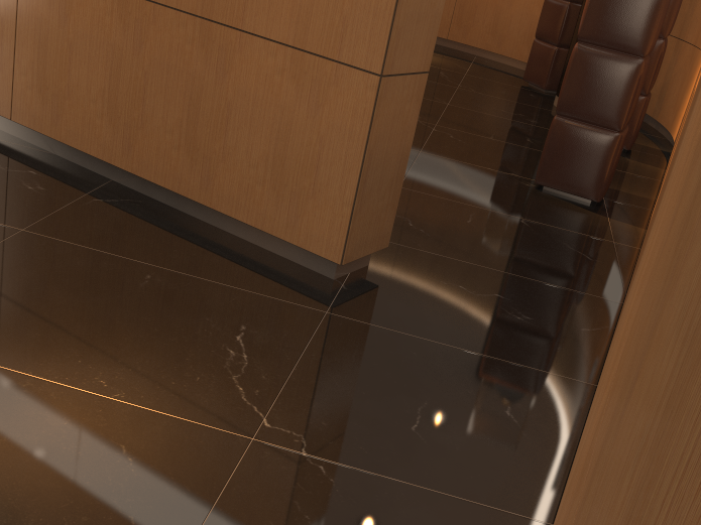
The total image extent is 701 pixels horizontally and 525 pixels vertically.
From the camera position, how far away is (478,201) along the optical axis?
18.2ft

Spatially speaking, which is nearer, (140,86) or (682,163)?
(682,163)

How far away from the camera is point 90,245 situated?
12.4 ft

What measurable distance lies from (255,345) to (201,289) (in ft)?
1.52

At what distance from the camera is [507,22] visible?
1136cm

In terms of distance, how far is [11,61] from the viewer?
4704 mm

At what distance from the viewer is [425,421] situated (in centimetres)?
301

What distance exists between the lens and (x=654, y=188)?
6813 millimetres

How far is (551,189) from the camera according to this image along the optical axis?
241 inches

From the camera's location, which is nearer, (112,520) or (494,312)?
(112,520)

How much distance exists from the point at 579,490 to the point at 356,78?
8.58 ft

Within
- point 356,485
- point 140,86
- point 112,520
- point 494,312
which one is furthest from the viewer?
point 140,86

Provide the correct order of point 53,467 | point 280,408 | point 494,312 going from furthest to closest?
point 494,312
point 280,408
point 53,467

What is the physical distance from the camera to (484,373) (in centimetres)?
342

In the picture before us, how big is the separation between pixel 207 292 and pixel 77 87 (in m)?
1.55

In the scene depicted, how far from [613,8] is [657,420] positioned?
5610 millimetres

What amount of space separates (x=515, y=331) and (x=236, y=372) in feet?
4.44

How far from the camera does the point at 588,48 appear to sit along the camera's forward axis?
5712 millimetres

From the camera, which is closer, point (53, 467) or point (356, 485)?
point (53, 467)

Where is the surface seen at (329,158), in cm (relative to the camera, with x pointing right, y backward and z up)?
(-9, -377, 44)

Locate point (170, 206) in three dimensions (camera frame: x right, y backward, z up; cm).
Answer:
(-88, -440, 28)

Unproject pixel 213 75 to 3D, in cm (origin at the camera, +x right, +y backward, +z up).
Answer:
(-61, -401, 83)

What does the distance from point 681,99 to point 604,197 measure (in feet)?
9.49
